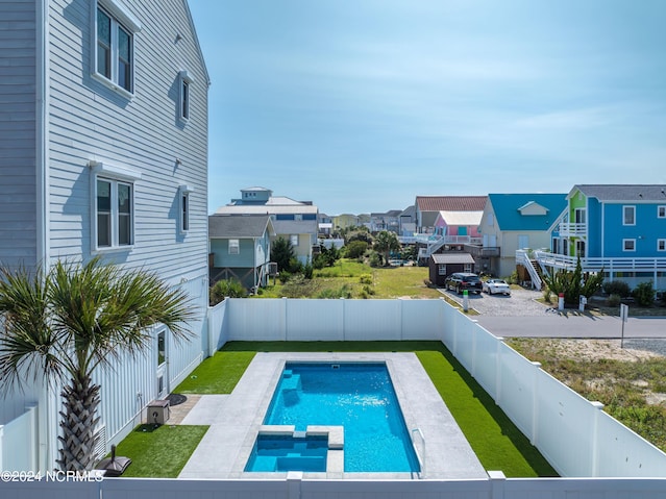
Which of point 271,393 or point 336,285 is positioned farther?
point 336,285

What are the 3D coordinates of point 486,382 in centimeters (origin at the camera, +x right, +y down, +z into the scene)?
(424, 369, 1250)

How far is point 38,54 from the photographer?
22.5 ft

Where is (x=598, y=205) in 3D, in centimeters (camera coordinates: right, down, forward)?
(1784, -294, 3032)

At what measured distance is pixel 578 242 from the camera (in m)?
32.2

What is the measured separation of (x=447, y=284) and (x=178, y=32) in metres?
24.8

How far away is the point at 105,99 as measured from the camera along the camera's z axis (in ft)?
28.8

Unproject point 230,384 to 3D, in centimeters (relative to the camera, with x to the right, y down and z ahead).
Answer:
(-301, 400, 1335)

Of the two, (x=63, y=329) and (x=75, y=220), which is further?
(x=75, y=220)

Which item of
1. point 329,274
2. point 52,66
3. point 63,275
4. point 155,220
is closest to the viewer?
point 63,275

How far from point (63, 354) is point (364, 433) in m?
6.75

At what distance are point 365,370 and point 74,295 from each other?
1145 cm

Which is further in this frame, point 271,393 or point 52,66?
point 271,393

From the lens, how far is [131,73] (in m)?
9.98

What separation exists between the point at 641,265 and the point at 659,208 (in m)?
4.33

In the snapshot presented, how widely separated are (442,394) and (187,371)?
7709 mm

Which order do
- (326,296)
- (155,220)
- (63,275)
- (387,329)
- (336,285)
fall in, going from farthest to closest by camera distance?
(336,285) > (326,296) > (387,329) > (155,220) > (63,275)

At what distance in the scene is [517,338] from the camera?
59.5 ft

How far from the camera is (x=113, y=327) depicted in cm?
575

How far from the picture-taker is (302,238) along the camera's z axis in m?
43.6

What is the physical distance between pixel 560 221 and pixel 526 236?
19.1 feet

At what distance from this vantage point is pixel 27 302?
5579 millimetres

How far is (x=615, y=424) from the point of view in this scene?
628 centimetres
